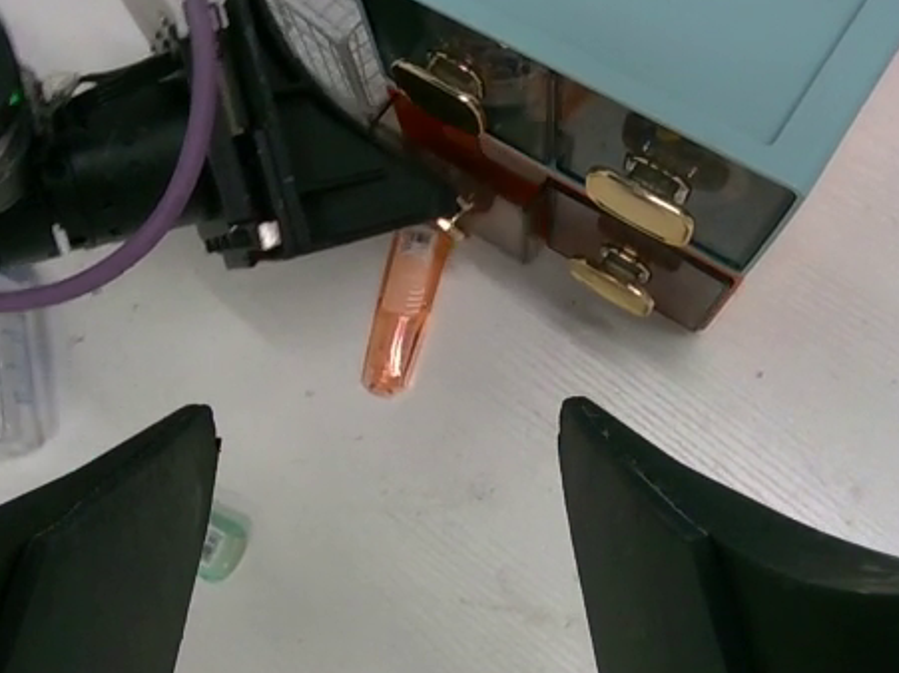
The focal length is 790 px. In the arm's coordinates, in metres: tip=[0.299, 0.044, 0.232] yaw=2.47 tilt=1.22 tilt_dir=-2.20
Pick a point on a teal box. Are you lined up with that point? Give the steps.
Teal box: pixel (670, 14)
Spot straight below the gripper: (464, 523)
Error right in the image ≈ 0.077 m
Error up in the image ≈ 0.136 m
Image right, in the arm's axes = (cos(yaw), sin(yaw)) = (cos(2.47), sin(2.47)) = (-0.783, 0.622)
Image up, in the arm's axes = (-sin(yaw), cos(yaw)) = (-0.622, -0.783)
Move = error right × image right + error up × image up = 0.077 × (-0.783, 0.622) + 0.136 × (-0.622, -0.783) = (-0.145, -0.059) m
New position = tip + move = (0.299, 0.044) + (-0.145, -0.059) = (0.154, -0.015) m
Distance to move = √((-0.145)² + (-0.059)²) = 0.157 m
Lined up (within 0.02 m)? 0.157 ≥ 0.02, so no
